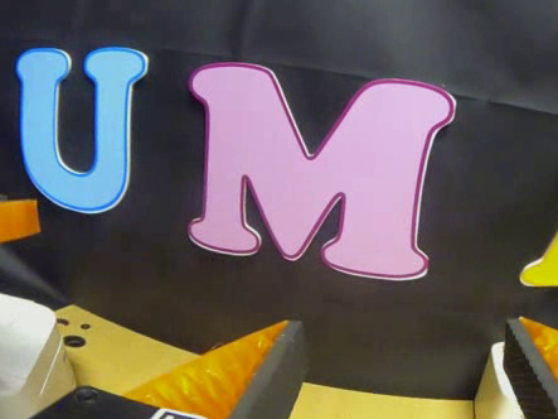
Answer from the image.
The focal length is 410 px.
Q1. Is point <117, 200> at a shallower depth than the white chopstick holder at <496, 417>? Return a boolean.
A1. False

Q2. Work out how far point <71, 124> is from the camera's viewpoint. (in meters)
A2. 0.604 m.

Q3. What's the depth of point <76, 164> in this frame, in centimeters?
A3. 62.9 cm.

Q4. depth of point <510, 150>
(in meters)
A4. 0.459 m.

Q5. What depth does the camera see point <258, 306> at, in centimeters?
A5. 65.6 cm.

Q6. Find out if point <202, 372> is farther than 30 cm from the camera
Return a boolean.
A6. False

